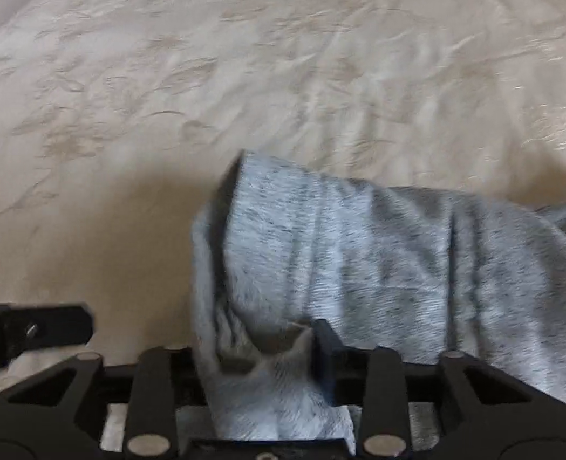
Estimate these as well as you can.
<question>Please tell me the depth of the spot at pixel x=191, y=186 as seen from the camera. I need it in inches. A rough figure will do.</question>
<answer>11 inches.</answer>
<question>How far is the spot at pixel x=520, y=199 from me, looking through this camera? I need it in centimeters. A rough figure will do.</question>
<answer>24 centimeters.</answer>
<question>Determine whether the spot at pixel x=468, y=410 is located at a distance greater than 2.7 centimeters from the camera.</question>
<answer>Yes.</answer>
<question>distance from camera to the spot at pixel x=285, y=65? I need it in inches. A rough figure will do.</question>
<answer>14 inches.</answer>
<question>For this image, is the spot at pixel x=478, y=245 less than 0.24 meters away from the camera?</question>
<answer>Yes.</answer>
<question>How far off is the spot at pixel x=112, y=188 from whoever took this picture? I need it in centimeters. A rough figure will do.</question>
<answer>29 centimeters.</answer>
